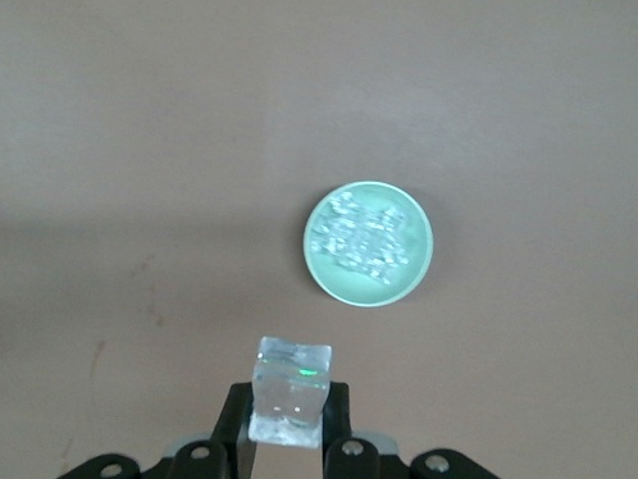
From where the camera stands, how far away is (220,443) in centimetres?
12.2

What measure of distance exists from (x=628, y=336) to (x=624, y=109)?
0.269 m

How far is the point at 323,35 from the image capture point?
1.786ft

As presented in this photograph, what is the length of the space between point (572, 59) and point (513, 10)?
0.086 metres

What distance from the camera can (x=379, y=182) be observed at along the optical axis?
1.715 feet

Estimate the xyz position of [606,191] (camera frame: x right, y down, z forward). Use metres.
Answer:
(0.334, -0.056, 0.569)

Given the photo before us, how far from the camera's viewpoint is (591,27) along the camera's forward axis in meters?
0.542

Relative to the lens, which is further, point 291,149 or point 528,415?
point 528,415

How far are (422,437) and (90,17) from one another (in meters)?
0.626

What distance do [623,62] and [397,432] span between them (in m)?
0.506

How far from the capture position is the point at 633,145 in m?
0.561

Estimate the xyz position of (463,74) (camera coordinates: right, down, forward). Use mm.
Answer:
(162, -185, 550)

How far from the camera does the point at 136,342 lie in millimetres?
597

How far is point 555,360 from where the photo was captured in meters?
0.600

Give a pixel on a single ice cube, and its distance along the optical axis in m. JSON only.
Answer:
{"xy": [291, 391], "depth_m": 0.143}

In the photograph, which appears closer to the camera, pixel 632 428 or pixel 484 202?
pixel 484 202

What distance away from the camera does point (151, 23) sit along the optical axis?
54.3cm
